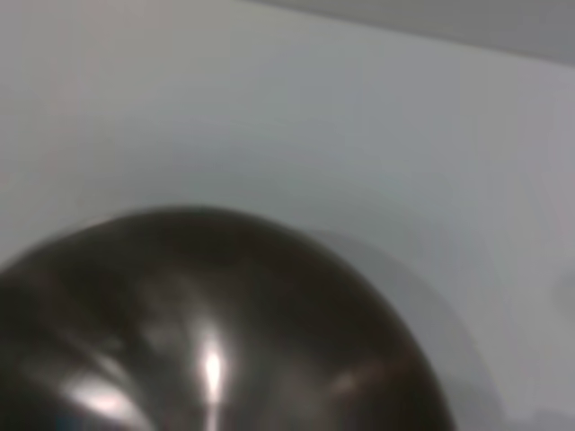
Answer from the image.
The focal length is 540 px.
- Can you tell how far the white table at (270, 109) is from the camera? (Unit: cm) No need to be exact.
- 37 cm
